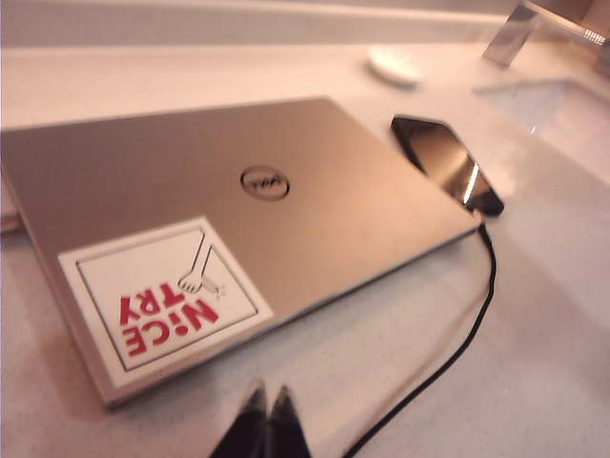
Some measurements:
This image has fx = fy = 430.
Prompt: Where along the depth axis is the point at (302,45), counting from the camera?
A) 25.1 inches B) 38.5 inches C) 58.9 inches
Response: A

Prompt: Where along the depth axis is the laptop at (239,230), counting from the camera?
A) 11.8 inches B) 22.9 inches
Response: A

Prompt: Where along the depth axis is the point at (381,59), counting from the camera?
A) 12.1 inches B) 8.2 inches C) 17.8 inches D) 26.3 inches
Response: D

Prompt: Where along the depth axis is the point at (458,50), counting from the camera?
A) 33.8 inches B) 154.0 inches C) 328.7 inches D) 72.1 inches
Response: A

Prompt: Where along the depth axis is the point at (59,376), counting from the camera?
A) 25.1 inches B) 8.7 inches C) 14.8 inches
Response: B

